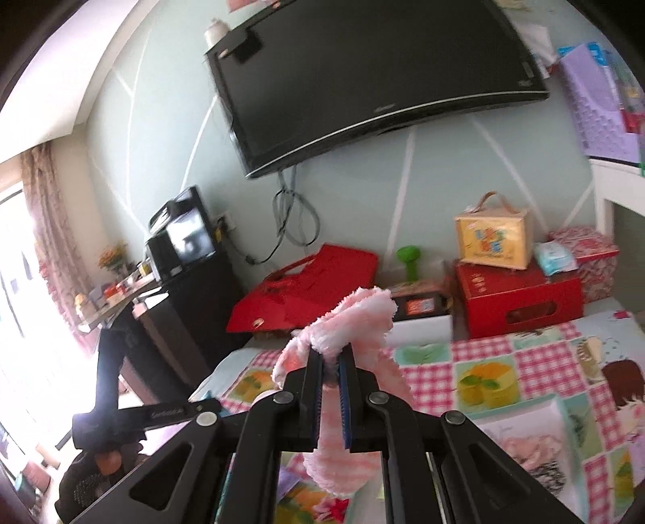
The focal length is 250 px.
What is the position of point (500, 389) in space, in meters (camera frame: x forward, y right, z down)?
(0.299, 0.276, 0.167)

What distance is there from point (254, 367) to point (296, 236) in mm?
478

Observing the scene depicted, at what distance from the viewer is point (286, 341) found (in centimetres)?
83.0

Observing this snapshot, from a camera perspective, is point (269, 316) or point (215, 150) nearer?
point (269, 316)

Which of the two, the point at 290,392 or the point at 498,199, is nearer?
the point at 290,392

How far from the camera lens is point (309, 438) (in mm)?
66

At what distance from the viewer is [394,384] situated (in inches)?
5.44

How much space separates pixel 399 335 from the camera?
0.53 m

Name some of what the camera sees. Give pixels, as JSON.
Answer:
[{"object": "fluffy pink-and-white towel", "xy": [355, 323]}]

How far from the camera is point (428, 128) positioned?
55.8 cm

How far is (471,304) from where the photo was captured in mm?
480

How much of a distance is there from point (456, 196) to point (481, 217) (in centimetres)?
14.1

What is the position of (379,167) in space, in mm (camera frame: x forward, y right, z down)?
(671, 155, -348)

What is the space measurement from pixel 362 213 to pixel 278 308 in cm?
39.8

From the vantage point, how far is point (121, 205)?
1.29 meters

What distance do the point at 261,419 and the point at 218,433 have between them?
0.050 ft

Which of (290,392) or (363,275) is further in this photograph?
(363,275)

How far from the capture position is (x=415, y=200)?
26.61 inches
